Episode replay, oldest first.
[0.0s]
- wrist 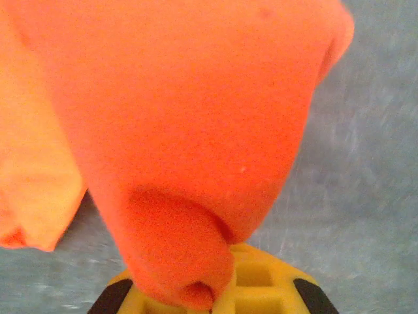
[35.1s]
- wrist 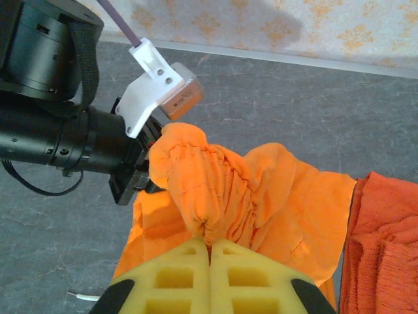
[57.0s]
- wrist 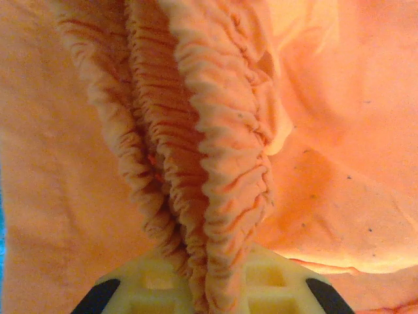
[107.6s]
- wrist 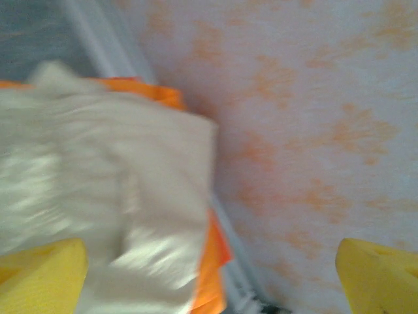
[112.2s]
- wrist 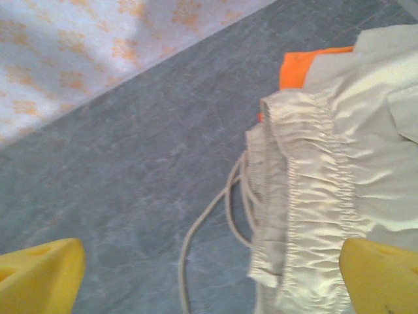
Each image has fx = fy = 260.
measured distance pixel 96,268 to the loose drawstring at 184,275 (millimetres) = 139
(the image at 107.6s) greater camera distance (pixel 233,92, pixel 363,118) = pixel 233,92
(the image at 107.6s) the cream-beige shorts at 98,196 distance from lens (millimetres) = 203
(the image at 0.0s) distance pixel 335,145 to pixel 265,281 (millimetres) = 157
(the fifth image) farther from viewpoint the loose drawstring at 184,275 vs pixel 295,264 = loose drawstring at 184,275
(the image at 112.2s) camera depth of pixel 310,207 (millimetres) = 160
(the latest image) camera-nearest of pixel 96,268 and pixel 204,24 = pixel 96,268
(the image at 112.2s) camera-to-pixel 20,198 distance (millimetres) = 498
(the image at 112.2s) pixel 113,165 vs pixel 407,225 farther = pixel 113,165
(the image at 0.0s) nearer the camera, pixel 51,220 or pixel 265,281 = pixel 265,281
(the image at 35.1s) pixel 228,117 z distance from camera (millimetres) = 461
